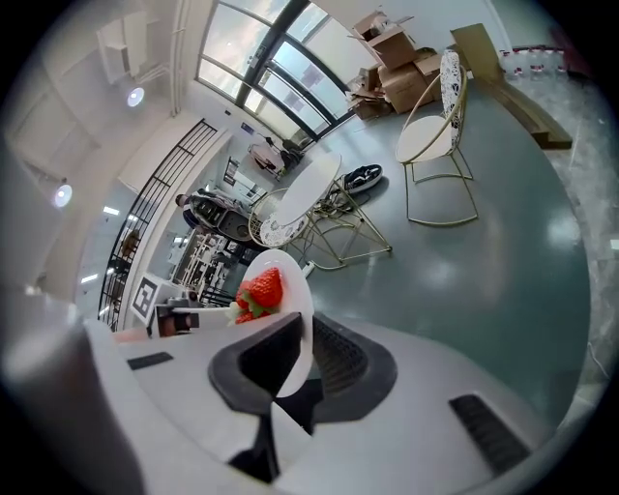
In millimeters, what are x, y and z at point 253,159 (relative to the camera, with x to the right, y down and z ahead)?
(-1902, -2979, 4433)

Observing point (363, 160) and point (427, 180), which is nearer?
point (427, 180)

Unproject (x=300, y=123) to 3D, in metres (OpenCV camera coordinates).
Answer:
(-0.240, -3.329, 3.294)

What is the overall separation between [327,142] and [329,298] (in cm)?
343.2

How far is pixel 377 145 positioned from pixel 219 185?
765.8 cm

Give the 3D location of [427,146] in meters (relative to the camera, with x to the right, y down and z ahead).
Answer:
(0.403, -0.336, 0.357)

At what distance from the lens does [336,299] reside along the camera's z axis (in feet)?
3.433

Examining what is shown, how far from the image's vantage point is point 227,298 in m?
2.660

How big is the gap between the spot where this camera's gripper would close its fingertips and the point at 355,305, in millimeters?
931

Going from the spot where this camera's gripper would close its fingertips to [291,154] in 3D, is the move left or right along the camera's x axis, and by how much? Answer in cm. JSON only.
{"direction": "left", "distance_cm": 52.3}

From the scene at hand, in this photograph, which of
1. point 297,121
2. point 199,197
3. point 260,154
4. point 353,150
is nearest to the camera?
point 199,197

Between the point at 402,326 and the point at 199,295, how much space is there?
2.754 metres

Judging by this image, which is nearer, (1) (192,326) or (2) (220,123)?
(1) (192,326)

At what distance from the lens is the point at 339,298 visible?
3.368 feet

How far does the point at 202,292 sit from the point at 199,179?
13.390ft

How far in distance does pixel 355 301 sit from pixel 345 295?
3.69 inches

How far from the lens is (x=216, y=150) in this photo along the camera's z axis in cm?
378.5

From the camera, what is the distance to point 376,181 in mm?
1218

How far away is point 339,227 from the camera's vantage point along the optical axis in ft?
4.564

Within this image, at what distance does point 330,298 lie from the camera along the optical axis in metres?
1.090

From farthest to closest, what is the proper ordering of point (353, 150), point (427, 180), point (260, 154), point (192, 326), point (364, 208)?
point (260, 154)
point (353, 150)
point (364, 208)
point (427, 180)
point (192, 326)

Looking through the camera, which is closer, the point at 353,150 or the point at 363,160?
the point at 363,160

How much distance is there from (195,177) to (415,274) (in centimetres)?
545.4

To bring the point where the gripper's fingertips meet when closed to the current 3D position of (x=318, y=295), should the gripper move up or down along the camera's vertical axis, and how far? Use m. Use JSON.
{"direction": "down", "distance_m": 0.369}

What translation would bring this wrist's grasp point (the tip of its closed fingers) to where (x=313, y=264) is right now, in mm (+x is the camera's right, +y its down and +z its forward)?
(53, 133, 1306)

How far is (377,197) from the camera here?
119.2cm

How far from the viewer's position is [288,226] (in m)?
1.048
